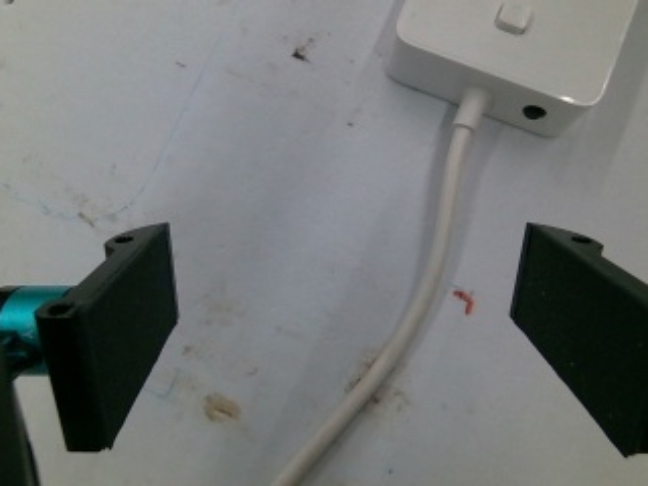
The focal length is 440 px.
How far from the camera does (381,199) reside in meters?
0.198

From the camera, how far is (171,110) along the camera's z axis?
0.207 metres

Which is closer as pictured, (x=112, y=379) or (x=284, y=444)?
(x=112, y=379)

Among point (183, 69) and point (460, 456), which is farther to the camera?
point (183, 69)

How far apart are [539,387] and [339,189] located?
11.8 cm

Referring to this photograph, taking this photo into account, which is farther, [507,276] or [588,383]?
[507,276]

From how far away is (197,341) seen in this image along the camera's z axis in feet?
0.620

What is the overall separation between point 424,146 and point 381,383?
0.348ft

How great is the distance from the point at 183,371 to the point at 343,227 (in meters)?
0.093

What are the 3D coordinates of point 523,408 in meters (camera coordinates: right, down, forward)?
(0.081, 0.067, 0.182)

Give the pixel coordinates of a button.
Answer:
(515, 17)

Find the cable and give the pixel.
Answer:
(414, 314)

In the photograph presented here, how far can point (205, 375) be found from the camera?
18.6 centimetres

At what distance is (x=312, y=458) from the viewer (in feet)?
0.584

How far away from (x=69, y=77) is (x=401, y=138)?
165 mm

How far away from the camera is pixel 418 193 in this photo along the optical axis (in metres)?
0.198

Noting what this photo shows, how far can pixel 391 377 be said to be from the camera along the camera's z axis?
18.5 cm

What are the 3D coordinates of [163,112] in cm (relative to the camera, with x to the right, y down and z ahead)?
(-7.7, -6.3, 20.7)

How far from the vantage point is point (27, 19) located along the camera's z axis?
218 mm
